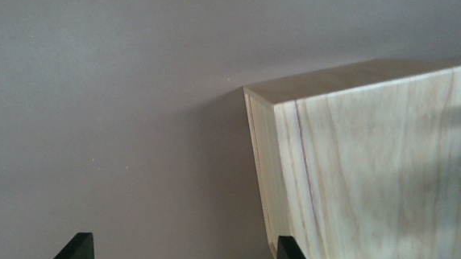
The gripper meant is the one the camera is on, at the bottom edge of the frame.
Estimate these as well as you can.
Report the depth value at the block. approximately 15.6 inches
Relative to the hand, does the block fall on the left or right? right
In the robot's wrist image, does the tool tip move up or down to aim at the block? up
